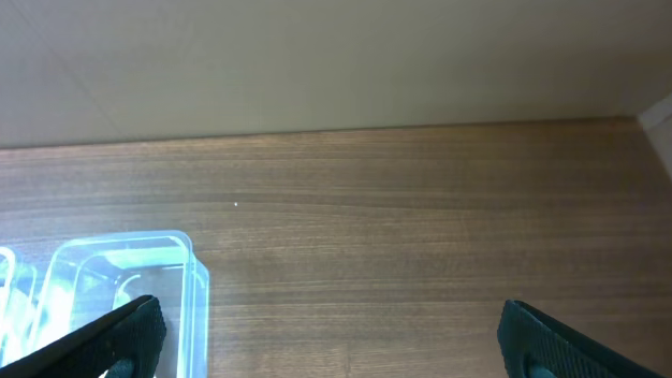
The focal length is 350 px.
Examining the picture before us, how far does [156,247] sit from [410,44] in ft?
1.132

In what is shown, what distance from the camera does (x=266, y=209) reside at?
1.500 ft

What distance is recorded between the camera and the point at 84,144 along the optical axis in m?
0.485

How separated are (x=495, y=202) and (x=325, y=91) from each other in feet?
0.897

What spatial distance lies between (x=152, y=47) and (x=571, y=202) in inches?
21.85

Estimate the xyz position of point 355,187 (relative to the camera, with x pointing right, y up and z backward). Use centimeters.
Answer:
(2.7, 0.2, -47.7)

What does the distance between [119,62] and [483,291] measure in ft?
1.601

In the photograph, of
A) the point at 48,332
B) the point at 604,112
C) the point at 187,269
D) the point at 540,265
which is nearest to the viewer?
the point at 187,269

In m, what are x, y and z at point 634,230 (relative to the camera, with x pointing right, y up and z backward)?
(0.403, -0.056, -0.471)

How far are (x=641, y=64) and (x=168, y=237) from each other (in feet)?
1.951

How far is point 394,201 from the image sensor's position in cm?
47.2

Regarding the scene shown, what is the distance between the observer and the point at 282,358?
384 mm

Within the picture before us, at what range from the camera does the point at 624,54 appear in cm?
41.9

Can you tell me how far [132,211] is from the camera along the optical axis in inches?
17.60

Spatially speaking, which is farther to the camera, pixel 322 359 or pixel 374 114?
pixel 374 114

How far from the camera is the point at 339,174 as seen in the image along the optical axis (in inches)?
19.06

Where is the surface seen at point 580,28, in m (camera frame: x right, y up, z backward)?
(0.264, 0.173, -0.376)

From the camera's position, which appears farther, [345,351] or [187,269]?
[345,351]

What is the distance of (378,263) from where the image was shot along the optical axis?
0.435m

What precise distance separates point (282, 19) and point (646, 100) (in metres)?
0.541

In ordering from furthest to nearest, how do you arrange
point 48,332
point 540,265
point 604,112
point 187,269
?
point 604,112 → point 540,265 → point 48,332 → point 187,269

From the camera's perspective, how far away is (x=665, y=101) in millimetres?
505

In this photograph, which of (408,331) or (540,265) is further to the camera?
(540,265)
